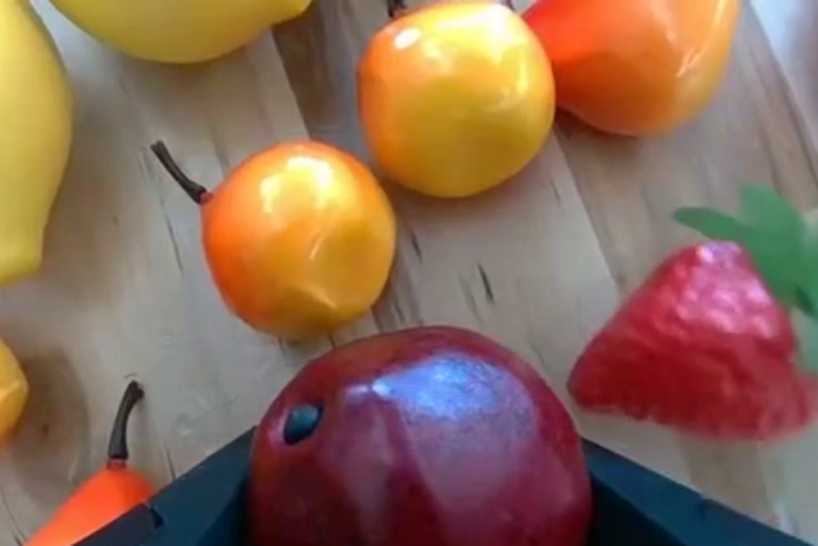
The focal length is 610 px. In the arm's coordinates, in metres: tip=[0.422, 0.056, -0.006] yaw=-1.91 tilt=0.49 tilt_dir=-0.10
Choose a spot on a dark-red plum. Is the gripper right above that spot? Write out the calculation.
Dark-red plum: at (420, 495)
Spot straight below the gripper: (414, 445)
Error right in the image: about 0.001 m
Error up in the image: about -0.004 m
Image right, in the arm's axes = (cos(yaw), sin(yaw)) = (cos(-1.91), sin(-1.91)) = (-0.333, -0.943)
Image up, in the arm's axes = (-sin(yaw), cos(yaw)) = (0.943, -0.333)
Move = error right * image right + error up * image up = 0.001 * (-0.333, -0.943) + (-0.004) * (0.943, -0.333) = (-0.004, 0.000) m
Target = tip + move = (0.422, 0.056) + (-0.004, 0.000) = (0.418, 0.056) m
Length of the move = sqrt((-0.004)^2 + 0.000^2) = 0.004 m
Lined up (within 0.02 m)? 0.004 < 0.02, so yes
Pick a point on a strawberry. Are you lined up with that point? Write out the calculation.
Strawberry: at (711, 350)
Spot straight below the gripper: (414, 445)
Error right in the image: about 0.043 m
Error up in the image: about 0.014 m
Image right, in the arm's axes = (cos(yaw), sin(yaw)) = (cos(-1.91), sin(-1.91)) = (-0.333, -0.943)
Image up, in the arm's axes = (-sin(yaw), cos(yaw)) = (0.943, -0.333)
Move = error right * image right + error up * image up = 0.043 * (-0.333, -0.943) + 0.014 * (0.943, -0.333) = (-0.001, -0.045) m
Target = tip + move = (0.422, 0.056) + (-0.001, -0.045) = (0.421, 0.011) m
Length of the move = sqrt((-0.001)^2 + (-0.045)^2) = 0.045 m
Lined up (within 0.02 m)? 0.045 >= 0.02, so no
